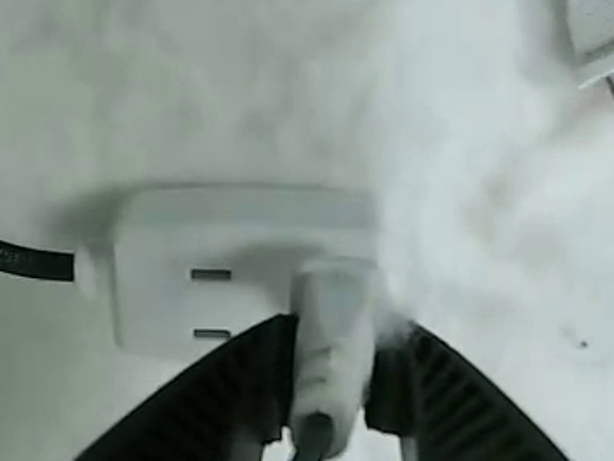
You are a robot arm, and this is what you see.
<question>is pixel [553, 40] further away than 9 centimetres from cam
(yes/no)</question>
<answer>yes</answer>
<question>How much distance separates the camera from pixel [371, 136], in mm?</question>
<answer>roughly 136 millimetres</answer>
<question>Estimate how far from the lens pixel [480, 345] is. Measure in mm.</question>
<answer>roughly 149 millimetres</answer>
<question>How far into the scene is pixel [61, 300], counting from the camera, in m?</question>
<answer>roughly 0.15 metres</answer>
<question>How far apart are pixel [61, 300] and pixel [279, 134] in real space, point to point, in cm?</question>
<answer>roughly 5 centimetres</answer>
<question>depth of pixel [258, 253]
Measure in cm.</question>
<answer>roughly 14 centimetres</answer>
